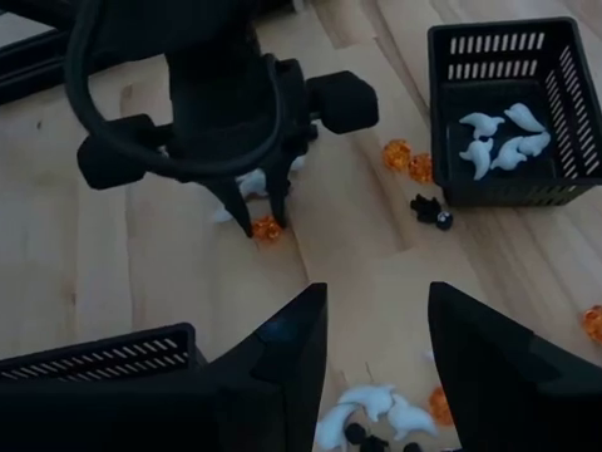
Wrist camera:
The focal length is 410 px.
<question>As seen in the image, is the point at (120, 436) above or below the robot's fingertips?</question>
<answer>The point at (120, 436) appears below the robot's fingertips in the image.</answer>
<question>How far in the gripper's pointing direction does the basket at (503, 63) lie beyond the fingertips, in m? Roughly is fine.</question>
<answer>About 0.28 meters.</answer>
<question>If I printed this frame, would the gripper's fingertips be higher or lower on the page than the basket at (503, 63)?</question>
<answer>The gripper's fingertips are lower in the frame.</answer>
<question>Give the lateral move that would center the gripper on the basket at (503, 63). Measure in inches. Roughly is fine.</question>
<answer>5 inches right, approximately.</answer>
